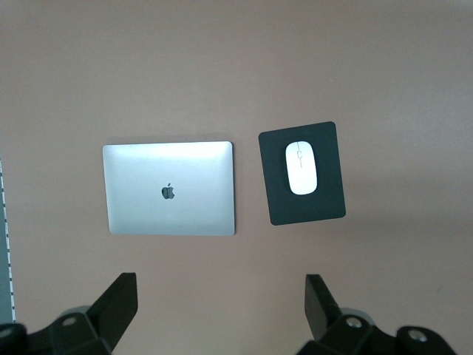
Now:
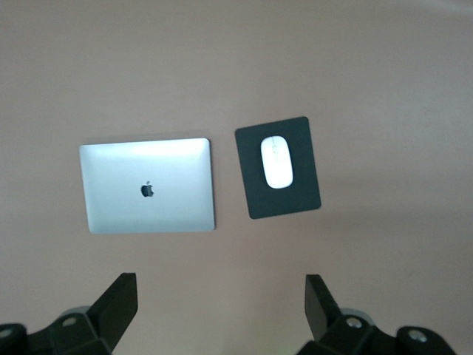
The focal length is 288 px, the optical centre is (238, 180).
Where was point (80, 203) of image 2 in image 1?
[102, 202]
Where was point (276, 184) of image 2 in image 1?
[299, 190]
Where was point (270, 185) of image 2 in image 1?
[293, 191]
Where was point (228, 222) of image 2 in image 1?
[248, 227]
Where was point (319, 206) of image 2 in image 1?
[343, 215]
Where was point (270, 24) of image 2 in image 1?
[299, 26]
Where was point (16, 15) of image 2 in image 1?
[47, 16]
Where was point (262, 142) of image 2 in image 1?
[287, 147]
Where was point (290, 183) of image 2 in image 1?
[314, 189]
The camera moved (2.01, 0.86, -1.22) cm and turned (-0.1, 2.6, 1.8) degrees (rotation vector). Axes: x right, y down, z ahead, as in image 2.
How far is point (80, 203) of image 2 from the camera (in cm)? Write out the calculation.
Same point in image 1: (102, 202)
Lens distortion: small
Without the rotation = (102, 202) rotated by (0.1, -2.6, -1.8) degrees = (86, 207)
Disparity in x = 86 − 80 = 6 px, too small to triangulate
Estimated depth ≈ 68.4 cm
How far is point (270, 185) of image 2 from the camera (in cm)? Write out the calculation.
Same point in image 1: (293, 191)
Lens distortion: small
Without the rotation = (293, 191) rotated by (0.1, -2.6, -1.8) degrees = (280, 189)
Disparity in x = 280 − 270 = 10 px
Pixels from centre = 280 − 238 = 42 px
Depth = (focal length × move right − pixels from centre × move ahead) / disparity = (288 × 2.01 − 42 × (-1.22)) / 10 = (578.88 − (-51.24)) / 10 = 630.12 / 10 = 63.0 cm
